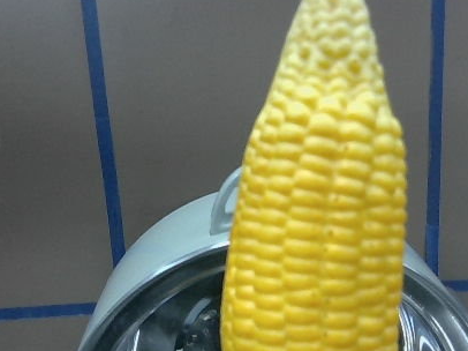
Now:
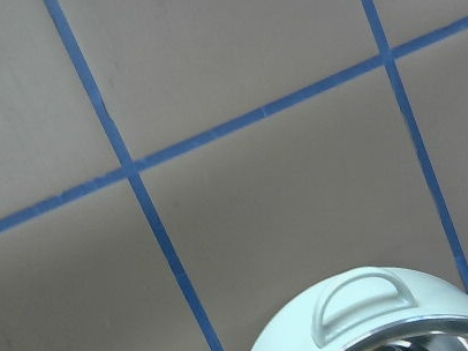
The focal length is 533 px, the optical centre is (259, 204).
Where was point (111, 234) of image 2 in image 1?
[38, 39]
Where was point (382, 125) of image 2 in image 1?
[401, 35]
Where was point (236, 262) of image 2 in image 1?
[173, 131]
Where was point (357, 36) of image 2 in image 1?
out of view
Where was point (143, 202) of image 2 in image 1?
[88, 16]
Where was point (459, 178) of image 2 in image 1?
[467, 135]
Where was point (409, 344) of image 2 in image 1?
hidden
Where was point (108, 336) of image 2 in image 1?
out of view
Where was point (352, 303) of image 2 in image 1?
hidden
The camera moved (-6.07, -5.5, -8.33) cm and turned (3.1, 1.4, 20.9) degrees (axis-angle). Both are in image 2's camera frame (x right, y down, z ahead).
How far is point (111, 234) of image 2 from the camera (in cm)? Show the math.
In image 1: (38, 39)
Lens distortion: small
Corrected for the turn = (38, 39) rotated by (-3.1, -1.4, -20.9) degrees = (-14, 159)
Shift in x = -14 − 111 = -125 px
Pixels from centre = -14 − 259 = -273 px
Depth = (focal length × move right − pixels from centre × move ahead) / shift = (533 × (-6.07) − (-273) × (-8.33)) / (-125) = (-3235.31 − 2274.09) / (-125) = -5509.4 / (-125) = 44.1 cm
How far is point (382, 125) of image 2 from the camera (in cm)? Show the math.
In image 1: (401, 35)
Lens distortion: small
Corrected for the turn = (401, 35) rotated by (-3.1, -1.4, -20.9) degrees = (322, 30)
Shift in y = 30 − 125 = -95 px
Pixels from centre = 30 − 204 = -174 px
Depth = (focal length × move down − pixels from centre × move ahead) / shift = (533 × (-5.5) − (-174) × (-8.33)) / (-95) = (-2931.5 − 1449.42) / (-95) = -4380.92 / (-95) = 46.1 cm
